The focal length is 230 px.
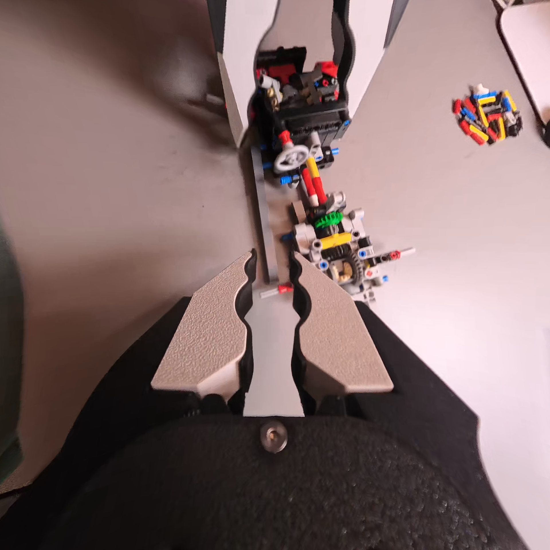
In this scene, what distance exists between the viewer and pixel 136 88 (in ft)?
0.634

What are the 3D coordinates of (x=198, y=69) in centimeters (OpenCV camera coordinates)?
(-6.8, -18.2, 20.4)

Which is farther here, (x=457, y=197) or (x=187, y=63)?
(x=457, y=197)

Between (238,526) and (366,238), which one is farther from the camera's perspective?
(366,238)

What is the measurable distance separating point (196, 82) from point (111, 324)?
21.3cm

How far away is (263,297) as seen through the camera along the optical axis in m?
0.180

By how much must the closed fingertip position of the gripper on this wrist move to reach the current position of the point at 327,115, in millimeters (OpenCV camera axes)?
(37, -98, 10)

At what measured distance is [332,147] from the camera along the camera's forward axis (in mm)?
217

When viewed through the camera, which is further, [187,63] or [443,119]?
[443,119]

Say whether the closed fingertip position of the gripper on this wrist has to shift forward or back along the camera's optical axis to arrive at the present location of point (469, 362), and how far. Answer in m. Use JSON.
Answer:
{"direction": "forward", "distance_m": 0.059}

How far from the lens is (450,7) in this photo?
26.3 cm

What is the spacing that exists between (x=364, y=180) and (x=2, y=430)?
332 millimetres

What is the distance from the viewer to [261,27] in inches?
4.86

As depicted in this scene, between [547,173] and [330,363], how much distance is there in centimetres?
36.9

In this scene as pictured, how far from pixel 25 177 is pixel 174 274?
0.129 meters

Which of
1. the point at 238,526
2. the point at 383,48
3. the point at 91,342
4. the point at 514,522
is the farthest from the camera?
the point at 514,522

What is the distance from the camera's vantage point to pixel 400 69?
241mm

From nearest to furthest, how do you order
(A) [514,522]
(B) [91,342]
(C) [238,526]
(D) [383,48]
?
(C) [238,526]
(D) [383,48]
(B) [91,342]
(A) [514,522]

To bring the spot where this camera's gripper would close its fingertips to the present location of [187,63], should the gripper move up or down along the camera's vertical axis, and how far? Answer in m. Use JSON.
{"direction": "up", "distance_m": 0.172}

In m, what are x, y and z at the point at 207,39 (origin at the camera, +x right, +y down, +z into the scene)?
(-0.061, -0.214, 0.209)

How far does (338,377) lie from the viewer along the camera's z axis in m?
0.065

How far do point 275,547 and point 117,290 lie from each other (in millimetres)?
182

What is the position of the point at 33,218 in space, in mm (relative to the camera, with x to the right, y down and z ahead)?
(-177, -41, 169)

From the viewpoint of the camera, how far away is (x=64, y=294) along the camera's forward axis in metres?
0.166

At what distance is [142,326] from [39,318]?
6.7cm

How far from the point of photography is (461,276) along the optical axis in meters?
0.222

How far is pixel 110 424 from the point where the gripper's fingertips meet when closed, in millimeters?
117
